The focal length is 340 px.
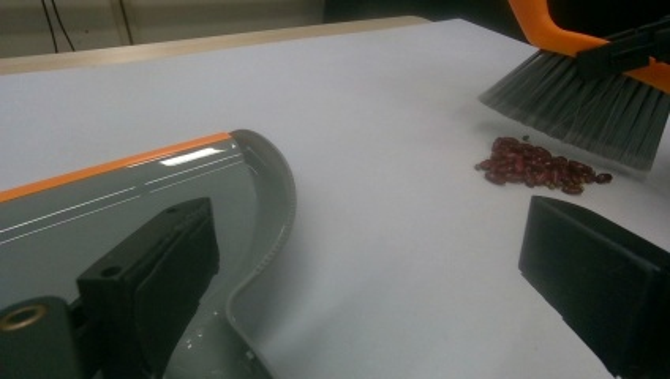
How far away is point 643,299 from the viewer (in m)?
0.059

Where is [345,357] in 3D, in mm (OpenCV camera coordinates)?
(4, 73, 148)

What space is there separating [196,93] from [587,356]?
12.87 inches

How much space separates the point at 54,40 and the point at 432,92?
125.8cm

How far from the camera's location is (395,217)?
0.218 meters

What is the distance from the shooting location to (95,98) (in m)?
0.277

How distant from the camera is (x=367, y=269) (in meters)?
0.185

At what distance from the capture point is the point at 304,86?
342 millimetres

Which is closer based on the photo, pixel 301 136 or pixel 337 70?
pixel 301 136

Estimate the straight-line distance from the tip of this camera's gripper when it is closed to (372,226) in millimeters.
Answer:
98

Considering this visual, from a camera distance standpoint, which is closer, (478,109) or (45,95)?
(45,95)

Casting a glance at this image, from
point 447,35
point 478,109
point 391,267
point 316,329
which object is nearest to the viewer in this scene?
point 316,329

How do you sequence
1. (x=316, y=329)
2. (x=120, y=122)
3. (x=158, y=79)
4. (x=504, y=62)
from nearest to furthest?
(x=316, y=329), (x=120, y=122), (x=158, y=79), (x=504, y=62)

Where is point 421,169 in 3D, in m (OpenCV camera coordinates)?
(0.065, -0.015, 0.259)

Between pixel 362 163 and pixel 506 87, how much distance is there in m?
0.148

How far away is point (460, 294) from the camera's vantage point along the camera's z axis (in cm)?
18.0

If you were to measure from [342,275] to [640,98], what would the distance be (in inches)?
10.35

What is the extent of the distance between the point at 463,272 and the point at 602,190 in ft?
0.544

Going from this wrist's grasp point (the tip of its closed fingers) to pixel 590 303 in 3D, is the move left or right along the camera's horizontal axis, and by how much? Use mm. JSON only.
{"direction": "right", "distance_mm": 43}

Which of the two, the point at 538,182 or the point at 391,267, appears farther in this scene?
the point at 538,182

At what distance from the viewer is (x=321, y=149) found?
0.264m

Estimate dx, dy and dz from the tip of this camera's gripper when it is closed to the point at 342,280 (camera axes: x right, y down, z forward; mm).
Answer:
(-6, 39, 64)

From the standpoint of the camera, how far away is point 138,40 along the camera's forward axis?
4.129ft

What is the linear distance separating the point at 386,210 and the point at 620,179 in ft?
0.706

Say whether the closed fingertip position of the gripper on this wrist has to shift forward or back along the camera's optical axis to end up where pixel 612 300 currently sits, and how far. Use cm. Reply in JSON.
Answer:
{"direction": "back", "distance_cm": 4.9}

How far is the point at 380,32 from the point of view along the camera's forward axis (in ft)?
1.667

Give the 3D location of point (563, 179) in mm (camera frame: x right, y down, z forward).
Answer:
(179, -8, 267)
